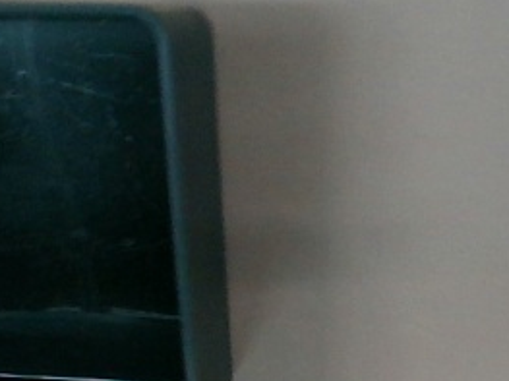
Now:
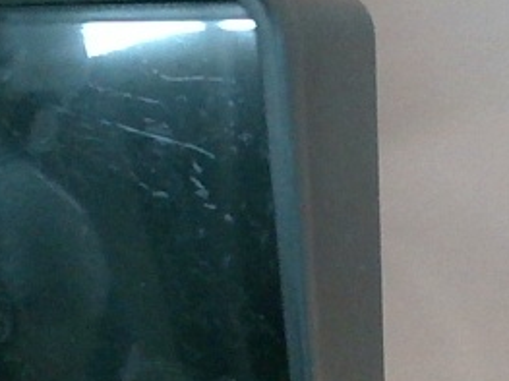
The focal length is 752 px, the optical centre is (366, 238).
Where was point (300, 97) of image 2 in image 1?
moved
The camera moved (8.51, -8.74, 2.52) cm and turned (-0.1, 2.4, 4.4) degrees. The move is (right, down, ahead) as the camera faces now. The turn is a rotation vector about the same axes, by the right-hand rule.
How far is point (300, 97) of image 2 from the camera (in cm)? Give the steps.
In image 1: it moved, so can't triangulate
Estimated depth ≈ 13.3 cm
